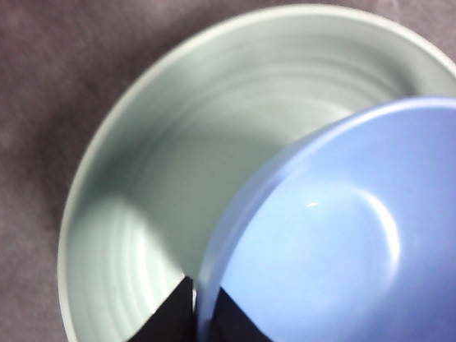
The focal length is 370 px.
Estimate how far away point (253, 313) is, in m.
0.15
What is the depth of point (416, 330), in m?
0.16
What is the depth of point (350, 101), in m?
0.17
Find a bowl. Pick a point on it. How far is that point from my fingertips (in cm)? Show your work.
Where the fingertips would meet: pixel (202, 287), depth: about 12.3 cm
Bowl: pixel (272, 74), depth: about 15.7 cm
Forward = object depth - fingertip depth = 15.7 - 12.3 = 3.4 cm
Right of the fingertips: about 3.0 cm
Down from the fingertips: about -8.1 cm
Straight-line distance = sqrt(forward^2 + right^2 + down^2) = sqrt(3.4^2 + 3.0^2 + (-8.1)^2) = 9.3 cm
